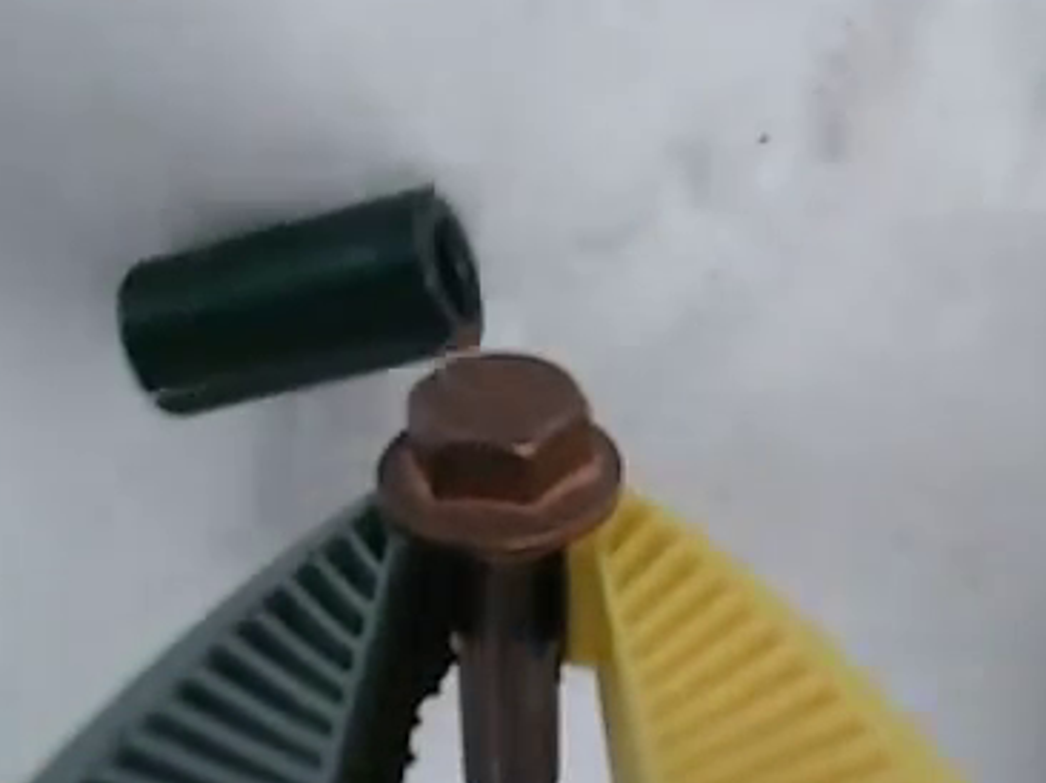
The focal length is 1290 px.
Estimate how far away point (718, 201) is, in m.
0.14
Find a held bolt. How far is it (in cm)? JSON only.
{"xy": [507, 732], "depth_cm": 12.3}
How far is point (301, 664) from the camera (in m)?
0.10
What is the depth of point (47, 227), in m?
0.14
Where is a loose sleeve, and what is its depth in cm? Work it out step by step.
Pixel: (301, 298)
Edges: (123, 347), (475, 261)
Apparent size = sqrt((475 - 123)^2 + (347 - 261)^2) = 362 px
Real size ≈ 3.9 cm
Depth = focal length * real size / apparent size = 1290 * 3.9 / 362 = 13.9 cm
